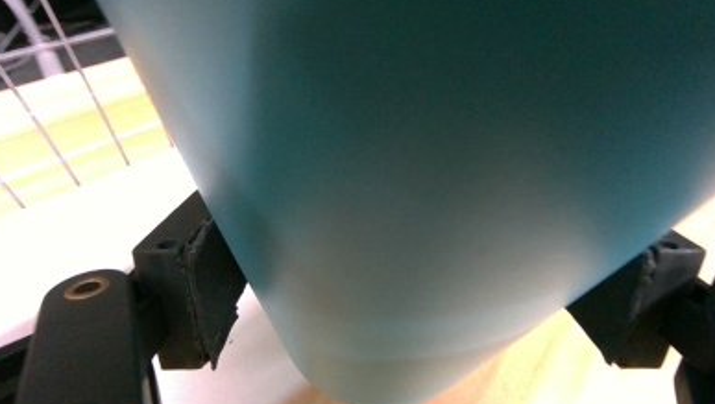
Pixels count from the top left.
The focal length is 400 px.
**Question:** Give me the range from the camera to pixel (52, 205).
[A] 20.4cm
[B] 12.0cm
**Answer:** A

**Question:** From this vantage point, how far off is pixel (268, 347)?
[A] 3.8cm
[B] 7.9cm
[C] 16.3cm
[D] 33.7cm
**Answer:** C

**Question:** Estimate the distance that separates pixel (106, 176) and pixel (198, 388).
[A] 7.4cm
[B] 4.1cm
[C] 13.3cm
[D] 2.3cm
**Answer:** C

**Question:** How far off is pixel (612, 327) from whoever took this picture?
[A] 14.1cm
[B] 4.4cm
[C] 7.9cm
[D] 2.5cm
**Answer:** C

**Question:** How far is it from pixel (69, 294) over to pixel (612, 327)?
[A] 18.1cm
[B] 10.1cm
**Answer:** B

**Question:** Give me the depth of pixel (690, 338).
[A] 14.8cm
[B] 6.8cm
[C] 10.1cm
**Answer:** B

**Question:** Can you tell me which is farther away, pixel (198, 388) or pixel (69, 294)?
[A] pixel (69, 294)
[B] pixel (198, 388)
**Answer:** B

